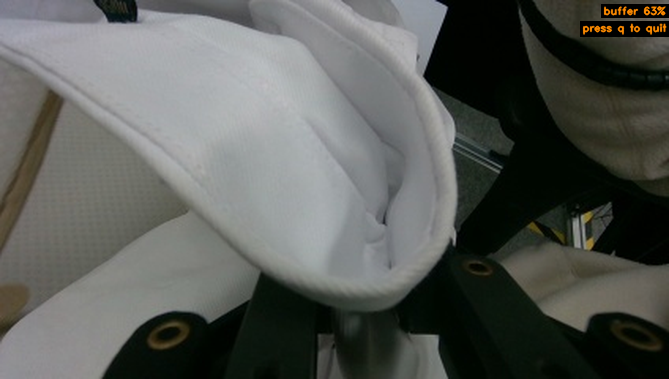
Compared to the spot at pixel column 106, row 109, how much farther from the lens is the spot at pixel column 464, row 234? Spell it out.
four hundred eighty-eight millimetres

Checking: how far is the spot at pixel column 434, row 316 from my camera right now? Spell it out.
seventy-six millimetres

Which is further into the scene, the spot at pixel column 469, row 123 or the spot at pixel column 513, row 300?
the spot at pixel column 469, row 123

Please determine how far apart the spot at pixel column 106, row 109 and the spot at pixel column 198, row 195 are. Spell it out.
twenty-six millimetres

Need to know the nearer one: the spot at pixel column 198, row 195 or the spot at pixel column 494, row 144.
the spot at pixel column 198, row 195

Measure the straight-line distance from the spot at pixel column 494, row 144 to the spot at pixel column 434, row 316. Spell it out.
one thousand four hundred thirty-six millimetres

